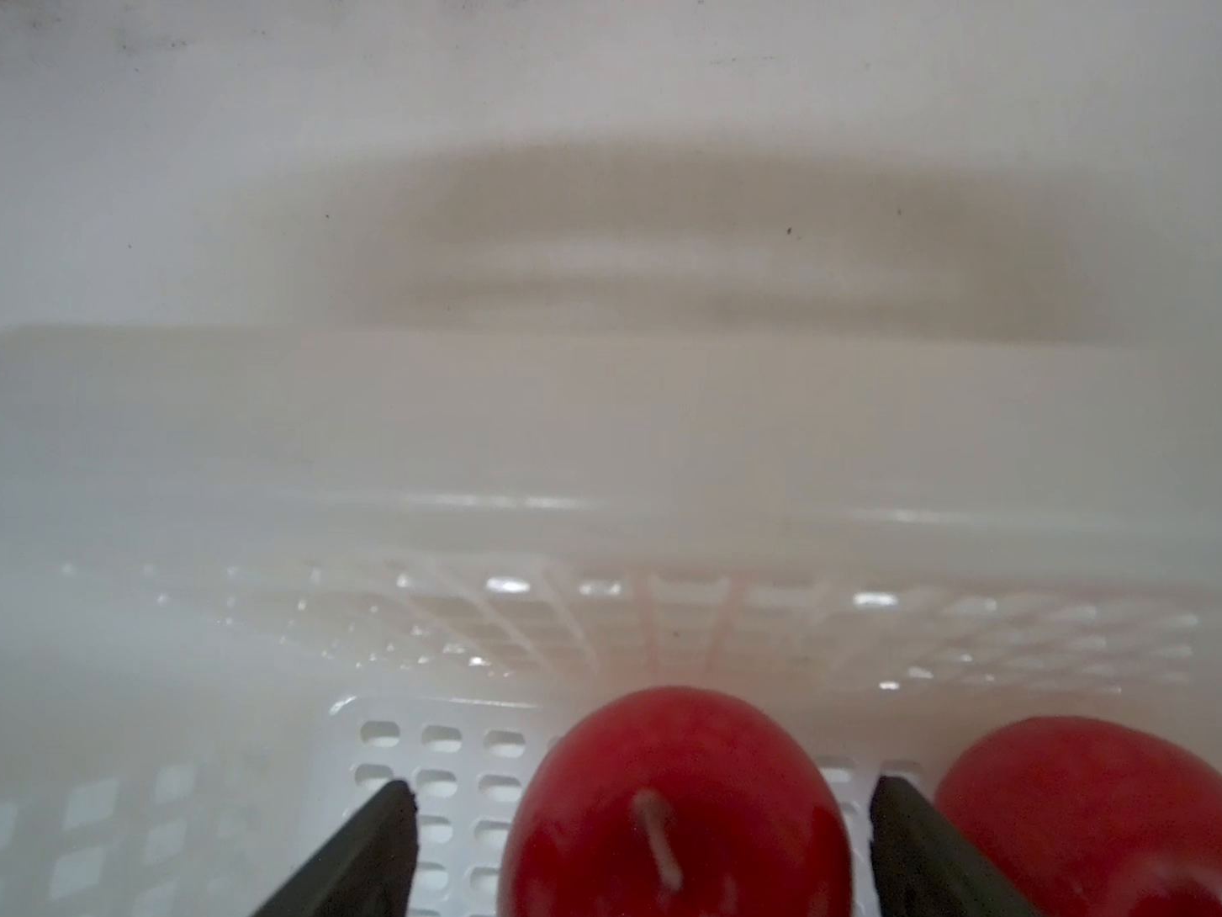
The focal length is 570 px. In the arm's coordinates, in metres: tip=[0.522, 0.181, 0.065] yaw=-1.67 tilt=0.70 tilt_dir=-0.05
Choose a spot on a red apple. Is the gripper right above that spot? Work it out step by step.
Red apple: pixel (677, 839)
Where the gripper would land: (639, 813)
Error right in the image ~ 0.006 m
Error up in the image ~ 0.003 m
Image right, in the arm's axes = (cos(yaw), sin(yaw)) = (cos(-1.67), sin(-1.67)) = (-0.099, -0.995)
Image up, in the arm's axes = (-sin(yaw), cos(yaw)) = (0.995, -0.099)
Move = error right * image right + error up * image up = 0.006 * (-0.099, -0.995) + 0.003 * (0.995, -0.099) = (0.002, -0.006) m
Target = tip + move = (0.522, 0.181) + (0.002, -0.006) = (0.524, 0.175) m
Length of the move = sqrt(0.002**2 + (-0.006)**2) = 0.006 m
Lined up (within 0.02 m)? 0.006 < 0.02, so yes
